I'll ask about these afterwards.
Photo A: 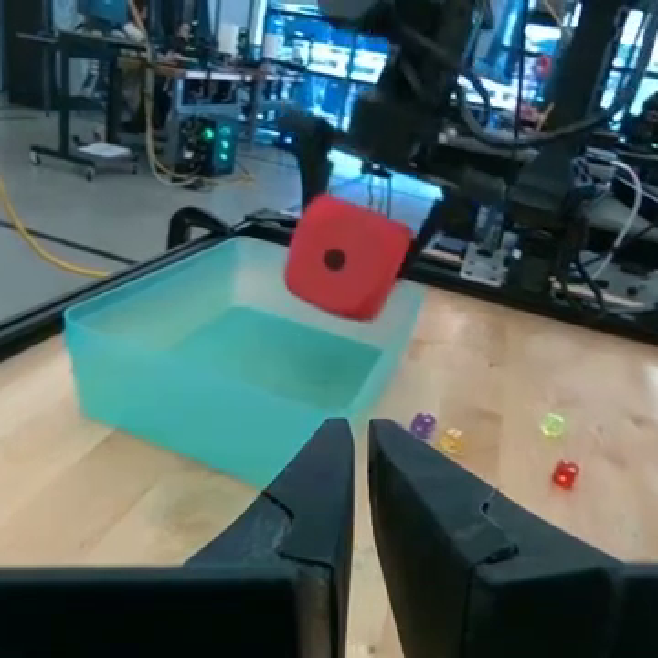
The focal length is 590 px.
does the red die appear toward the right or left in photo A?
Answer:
Right
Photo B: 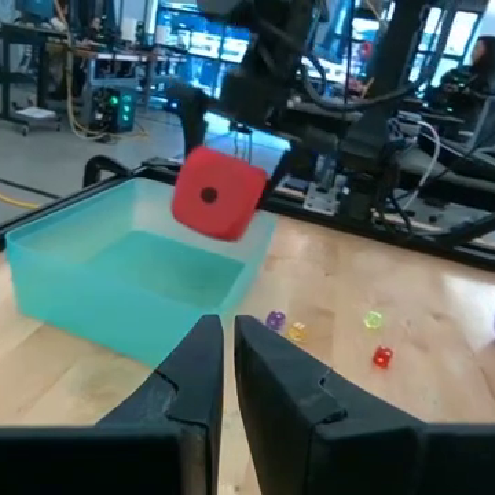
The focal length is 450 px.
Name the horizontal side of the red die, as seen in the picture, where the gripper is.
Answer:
Left
